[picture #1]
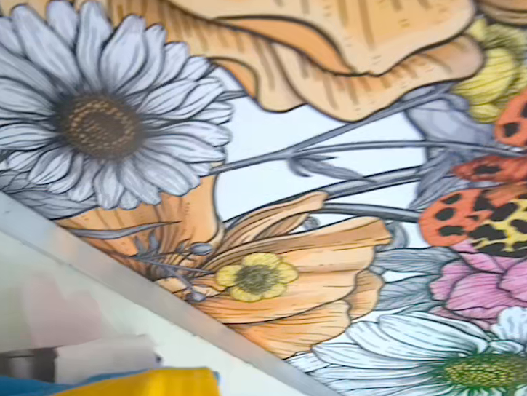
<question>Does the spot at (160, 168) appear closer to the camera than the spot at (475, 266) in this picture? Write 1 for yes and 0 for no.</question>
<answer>1</answer>
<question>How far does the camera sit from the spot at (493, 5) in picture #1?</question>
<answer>211 millimetres</answer>
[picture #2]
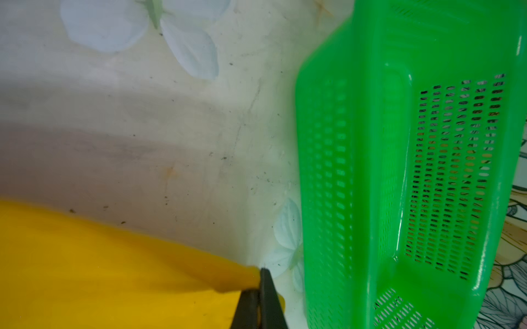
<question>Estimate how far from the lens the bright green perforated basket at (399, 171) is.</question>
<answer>271 millimetres</answer>
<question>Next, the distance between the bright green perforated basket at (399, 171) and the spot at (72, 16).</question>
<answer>362 millimetres</answer>
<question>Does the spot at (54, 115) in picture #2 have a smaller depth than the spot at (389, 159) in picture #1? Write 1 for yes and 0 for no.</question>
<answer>1</answer>
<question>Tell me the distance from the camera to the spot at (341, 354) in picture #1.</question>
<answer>471 millimetres</answer>
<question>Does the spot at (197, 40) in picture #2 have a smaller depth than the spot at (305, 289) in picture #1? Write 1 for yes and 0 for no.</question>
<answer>1</answer>
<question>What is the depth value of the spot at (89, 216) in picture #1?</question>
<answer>283 millimetres</answer>
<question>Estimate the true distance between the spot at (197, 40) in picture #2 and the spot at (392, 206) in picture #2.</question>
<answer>318 millimetres</answer>
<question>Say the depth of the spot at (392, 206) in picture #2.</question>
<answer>279 millimetres</answer>
